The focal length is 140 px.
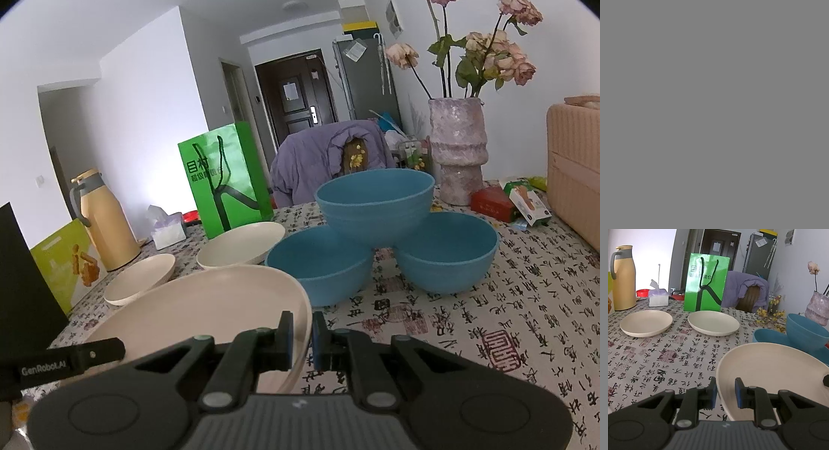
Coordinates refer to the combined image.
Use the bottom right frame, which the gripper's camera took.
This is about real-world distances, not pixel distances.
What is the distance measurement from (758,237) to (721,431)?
11.697 ft

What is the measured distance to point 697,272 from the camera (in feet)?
2.011

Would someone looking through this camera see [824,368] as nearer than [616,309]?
Yes

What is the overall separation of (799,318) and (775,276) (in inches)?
99.47

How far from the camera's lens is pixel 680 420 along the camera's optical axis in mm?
62

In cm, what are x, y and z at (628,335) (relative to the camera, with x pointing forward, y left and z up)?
(44.2, 32.2, 1.8)

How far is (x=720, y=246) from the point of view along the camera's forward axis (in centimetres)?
435.2

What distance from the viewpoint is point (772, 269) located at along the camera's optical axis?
9.162 ft

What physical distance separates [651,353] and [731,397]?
313 millimetres

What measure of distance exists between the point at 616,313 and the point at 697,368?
1.800ft

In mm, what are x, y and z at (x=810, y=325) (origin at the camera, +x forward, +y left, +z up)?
(436, -324, 53)

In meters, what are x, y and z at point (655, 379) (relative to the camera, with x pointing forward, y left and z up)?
(0.310, 0.151, -0.093)

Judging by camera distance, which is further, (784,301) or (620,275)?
(784,301)

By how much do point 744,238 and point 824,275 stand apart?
4.224 metres

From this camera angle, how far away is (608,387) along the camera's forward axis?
25.1 centimetres

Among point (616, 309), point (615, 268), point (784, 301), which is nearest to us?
point (615, 268)

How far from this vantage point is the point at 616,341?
40.0cm

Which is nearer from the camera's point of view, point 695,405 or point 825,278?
point 695,405

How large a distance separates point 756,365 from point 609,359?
0.389 metres

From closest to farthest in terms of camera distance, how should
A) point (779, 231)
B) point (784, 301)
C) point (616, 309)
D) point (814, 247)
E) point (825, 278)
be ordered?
point (616, 309) < point (825, 278) < point (814, 247) < point (784, 301) < point (779, 231)

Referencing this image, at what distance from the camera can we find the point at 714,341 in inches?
19.64

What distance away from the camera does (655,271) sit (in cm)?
268.6

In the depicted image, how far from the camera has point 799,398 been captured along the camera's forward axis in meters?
0.079
